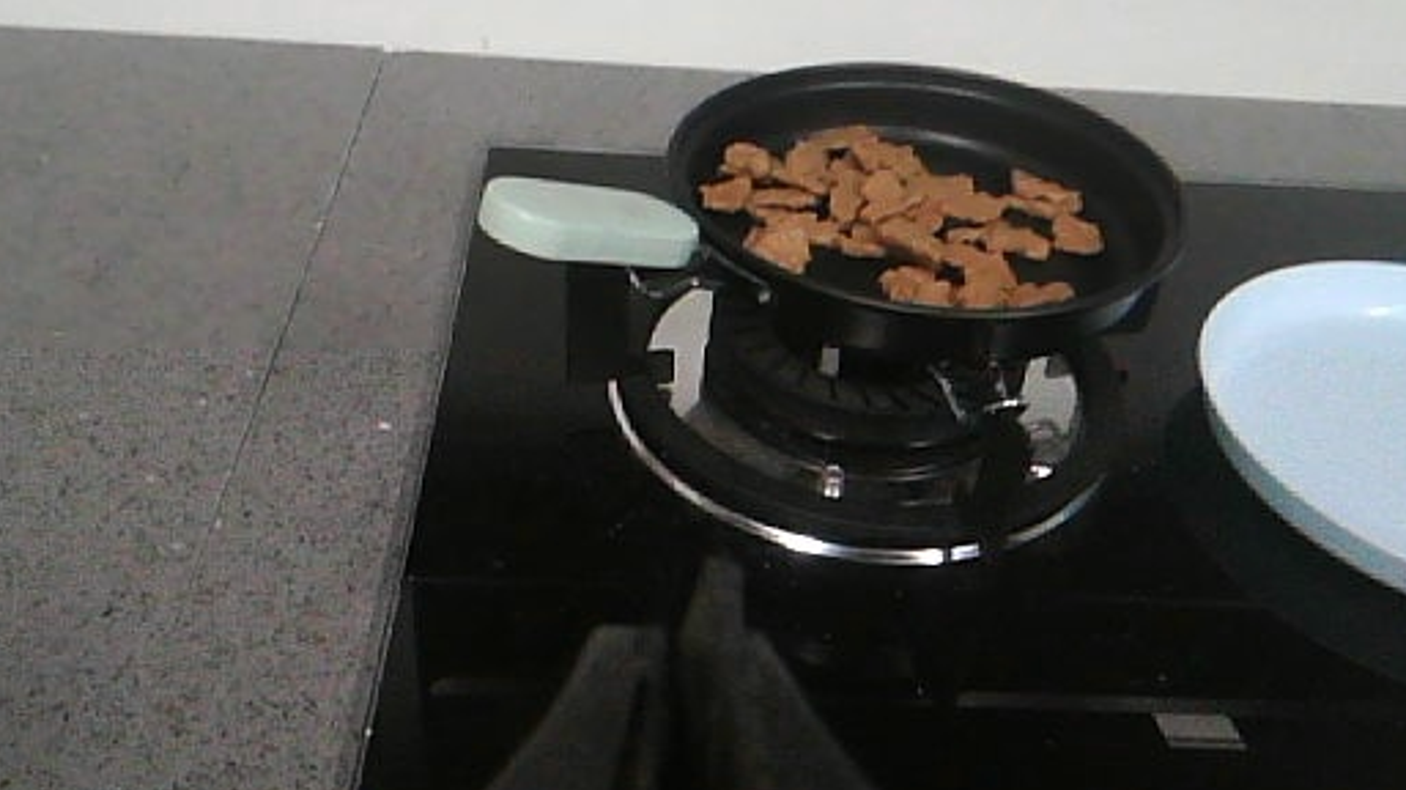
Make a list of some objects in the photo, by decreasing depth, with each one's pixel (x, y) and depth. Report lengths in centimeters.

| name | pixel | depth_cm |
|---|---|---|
| black frying pan | [985, 127] | 48.9 |
| brown meat piece | [1026, 185] | 46.6 |
| brown meat piece | [746, 160] | 45.8 |
| brown meat piece | [974, 207] | 44.8 |
| brown meat piece | [768, 198] | 44.5 |
| brown meat piece | [1073, 234] | 44.5 |
| brown meat piece | [845, 198] | 44.1 |
| brown meat piece | [724, 196] | 44.0 |
| brown meat piece | [1004, 237] | 43.5 |
| brown meat piece | [905, 240] | 42.2 |
| brown meat piece | [787, 248] | 42.0 |
| brown meat piece | [903, 283] | 41.1 |
| brown meat piece | [1026, 294] | 41.1 |

